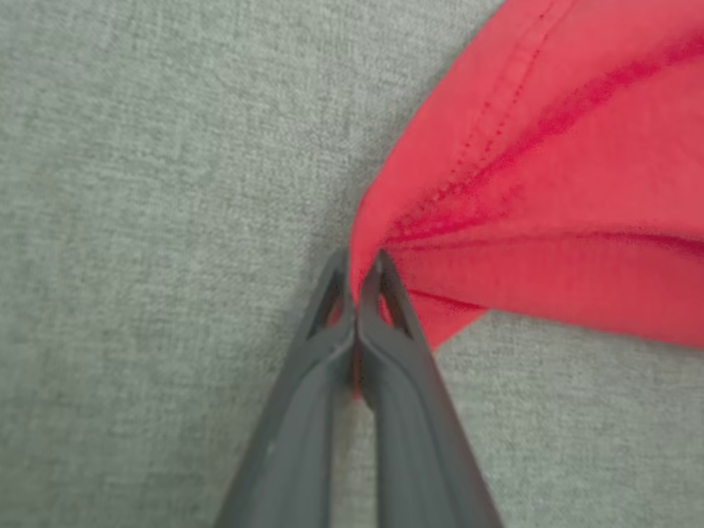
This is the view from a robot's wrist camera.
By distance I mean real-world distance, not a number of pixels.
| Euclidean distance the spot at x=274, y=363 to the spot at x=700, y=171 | 12.2 cm |
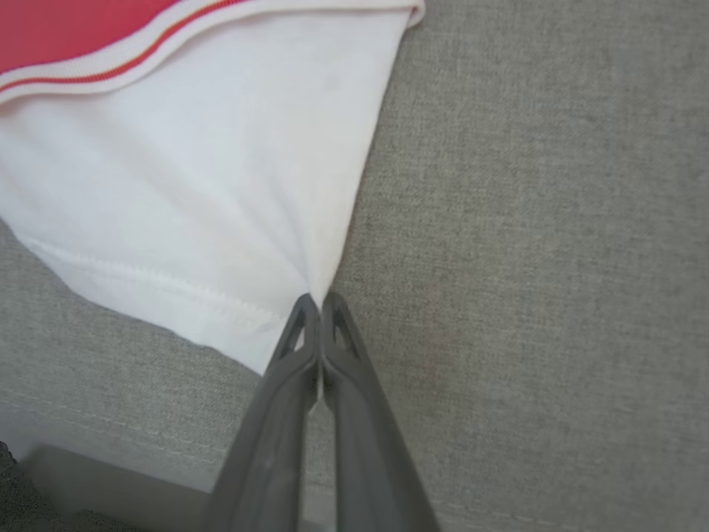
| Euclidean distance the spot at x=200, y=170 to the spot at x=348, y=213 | 4.7 cm |
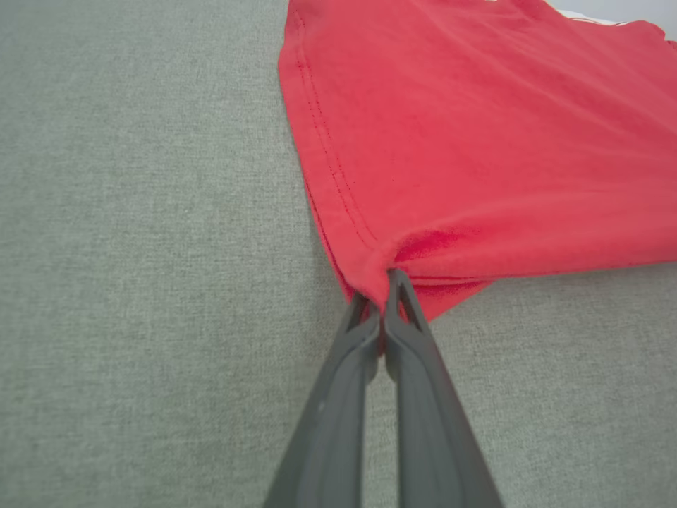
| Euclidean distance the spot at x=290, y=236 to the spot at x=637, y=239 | 16.7 cm |
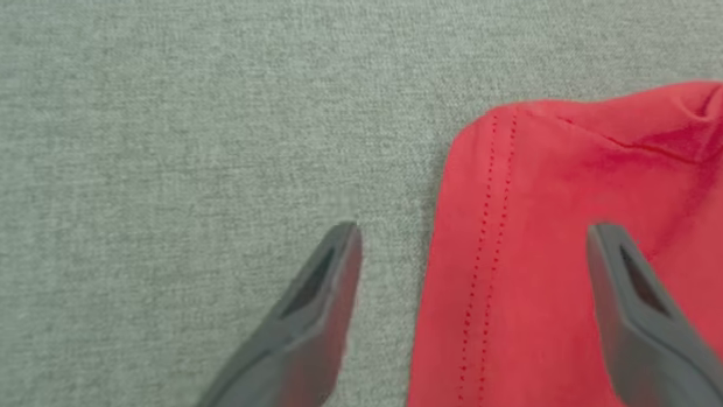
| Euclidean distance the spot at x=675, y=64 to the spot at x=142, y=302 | 17.2 cm |
